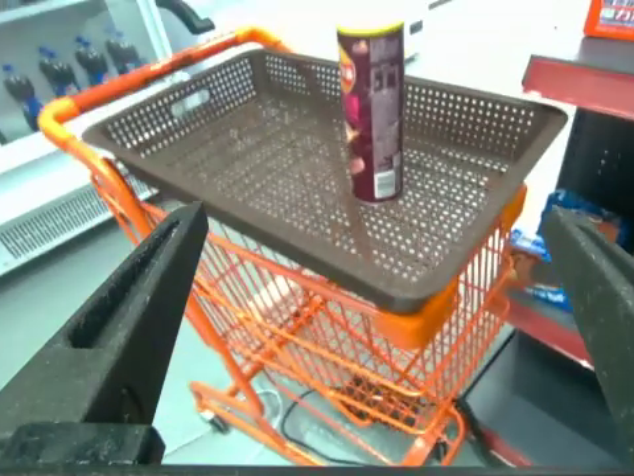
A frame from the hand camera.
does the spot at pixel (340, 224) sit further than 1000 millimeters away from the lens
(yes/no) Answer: no
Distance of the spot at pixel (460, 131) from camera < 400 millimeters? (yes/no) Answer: no
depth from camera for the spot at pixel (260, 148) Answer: 632 millimeters
